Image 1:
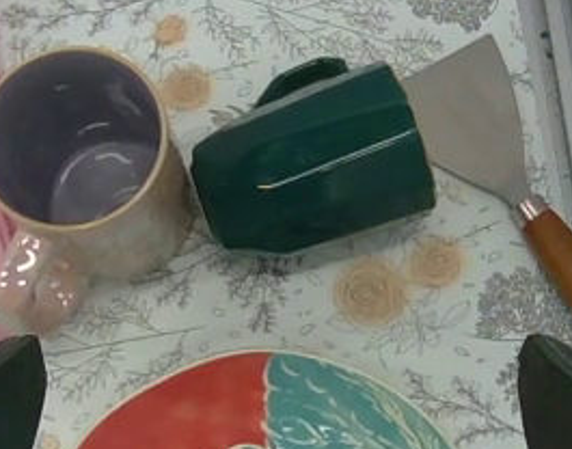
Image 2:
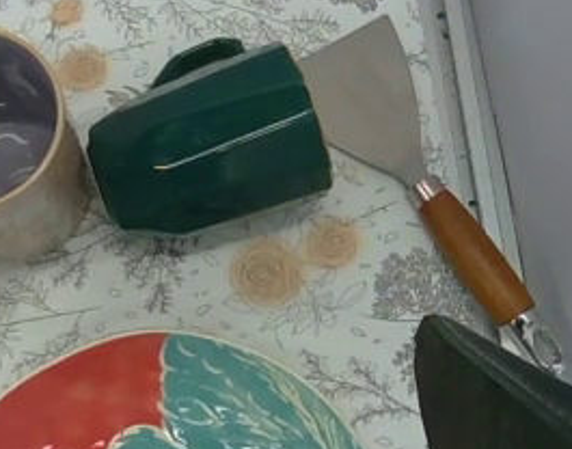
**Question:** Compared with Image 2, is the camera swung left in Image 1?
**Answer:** Yes

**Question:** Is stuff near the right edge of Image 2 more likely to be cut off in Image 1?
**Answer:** Yes

